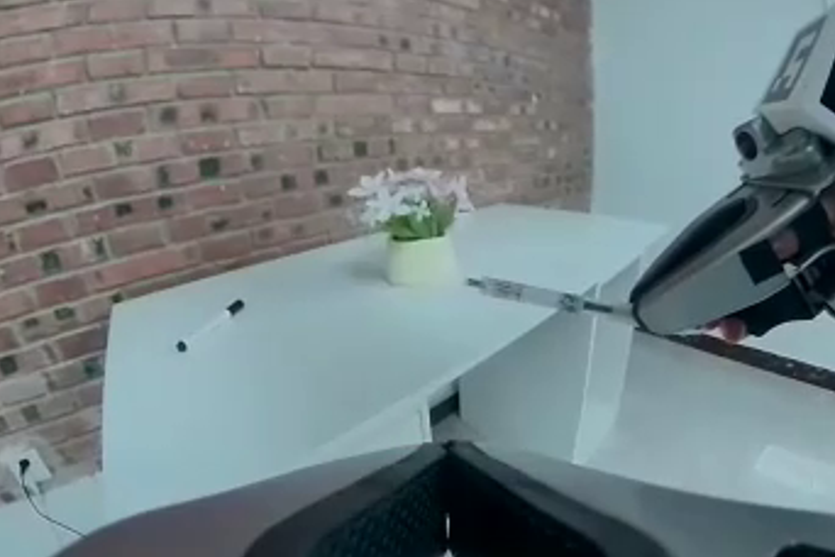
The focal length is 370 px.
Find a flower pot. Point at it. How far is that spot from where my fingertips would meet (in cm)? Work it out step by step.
Where the fingertips would meet: pixel (472, 422), depth ≈ 11.0 cm
Flower pot: pixel (418, 265), depth ≈ 64.5 cm
Forward = object depth - fingertip depth = 64.5 - 11.0 = 53.5 cm
Right of the fingertips ≈ -5.9 cm
Down from the fingertips ≈ -3.3 cm
Distance = √(forward² + right² + down²) = √(53.5² + (-5.9)² + (-3.3)²) = 53.9 cm
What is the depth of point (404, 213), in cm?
58.5
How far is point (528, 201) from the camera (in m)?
1.56
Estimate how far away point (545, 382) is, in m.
1.00
